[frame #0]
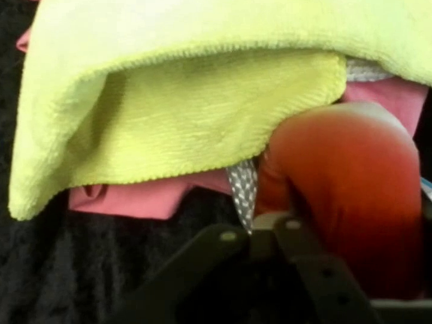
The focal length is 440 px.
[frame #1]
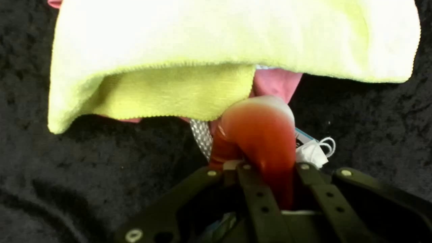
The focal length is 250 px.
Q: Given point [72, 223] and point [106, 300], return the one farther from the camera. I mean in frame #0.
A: Between point [72, 223] and point [106, 300], the more distant from the lens is point [72, 223].
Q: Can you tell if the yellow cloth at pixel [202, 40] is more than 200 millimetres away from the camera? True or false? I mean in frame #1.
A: False.
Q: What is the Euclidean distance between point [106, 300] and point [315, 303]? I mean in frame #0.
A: Point [106, 300] and point [315, 303] sit about 45 millimetres from each other.
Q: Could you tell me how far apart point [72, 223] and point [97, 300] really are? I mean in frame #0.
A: The vector from point [72, 223] to point [97, 300] has a length of 39 millimetres.
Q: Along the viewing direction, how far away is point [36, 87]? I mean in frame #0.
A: The picture puts point [36, 87] at a depth of 166 millimetres.
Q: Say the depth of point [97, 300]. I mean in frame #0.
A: From the look of it, point [97, 300] is 217 millimetres from the camera.
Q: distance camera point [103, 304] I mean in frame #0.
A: The distance between the lens and point [103, 304] is 98 millimetres.
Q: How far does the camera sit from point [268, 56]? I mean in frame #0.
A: Seen from the camera, point [268, 56] lies at a depth of 172 millimetres.
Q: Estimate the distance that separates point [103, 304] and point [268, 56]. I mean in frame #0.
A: A string stretched from point [103, 304] to point [268, 56] would measure 112 millimetres.
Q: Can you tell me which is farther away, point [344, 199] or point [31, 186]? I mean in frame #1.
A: Comparing point [31, 186] and point [344, 199], the more distant object is point [31, 186].
